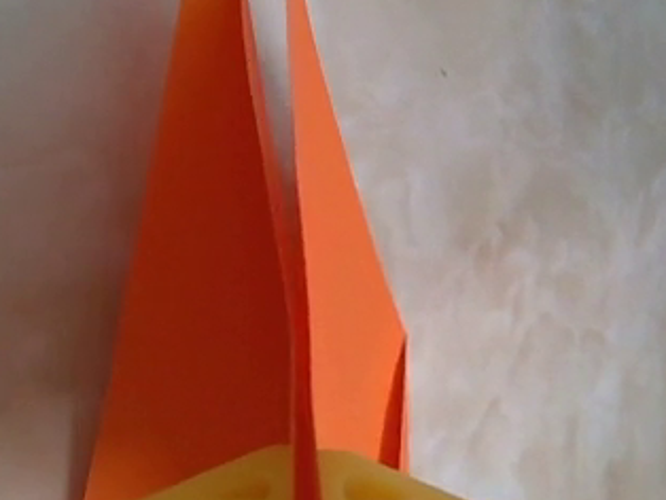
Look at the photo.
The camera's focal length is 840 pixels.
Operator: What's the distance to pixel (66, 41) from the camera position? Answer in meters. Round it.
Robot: Approximately 0.11m.
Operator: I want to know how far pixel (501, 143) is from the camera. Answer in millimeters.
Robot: 210mm from the camera.
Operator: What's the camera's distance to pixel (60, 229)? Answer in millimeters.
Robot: 111mm.
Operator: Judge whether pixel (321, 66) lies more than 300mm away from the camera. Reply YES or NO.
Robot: NO.
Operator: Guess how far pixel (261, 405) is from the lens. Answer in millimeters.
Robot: Somewhere near 131mm.
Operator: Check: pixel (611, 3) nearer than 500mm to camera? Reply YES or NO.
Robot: YES.
